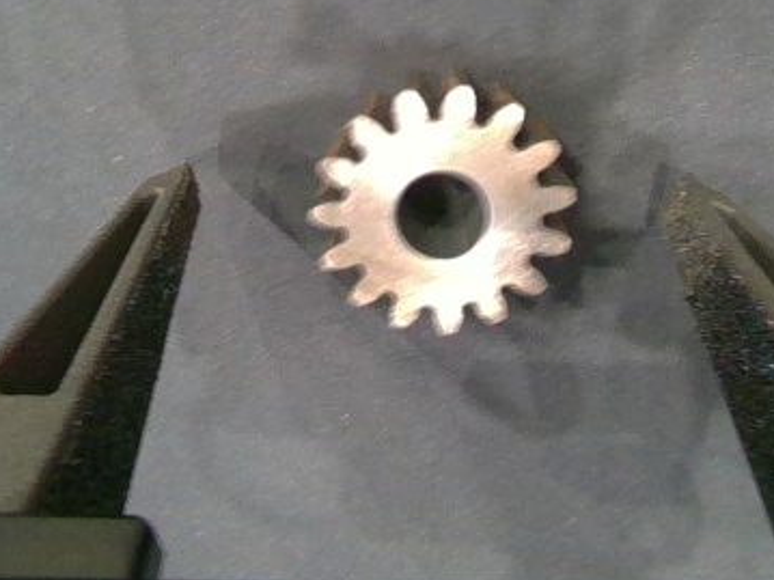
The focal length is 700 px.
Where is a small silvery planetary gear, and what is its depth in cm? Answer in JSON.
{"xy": [443, 208], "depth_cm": 12.4}
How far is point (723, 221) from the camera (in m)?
0.110
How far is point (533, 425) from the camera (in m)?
0.157
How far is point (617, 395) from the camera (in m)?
0.153
